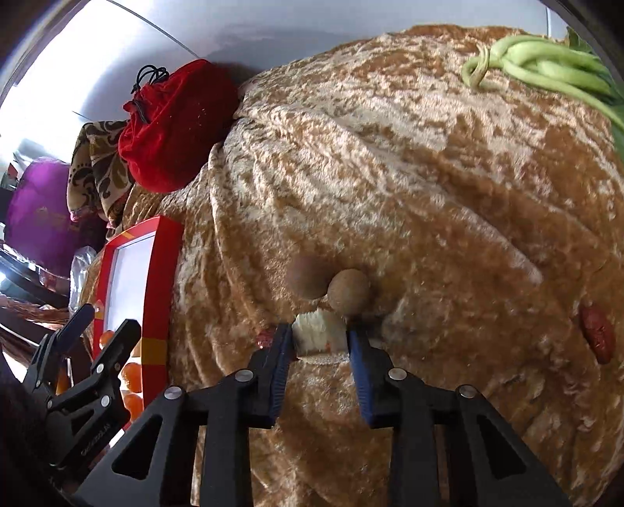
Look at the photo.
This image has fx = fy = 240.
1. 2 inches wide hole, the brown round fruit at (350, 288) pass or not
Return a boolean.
true
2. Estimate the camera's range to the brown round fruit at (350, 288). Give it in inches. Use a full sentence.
The distance between the lens and the brown round fruit at (350, 288) is 4 inches.
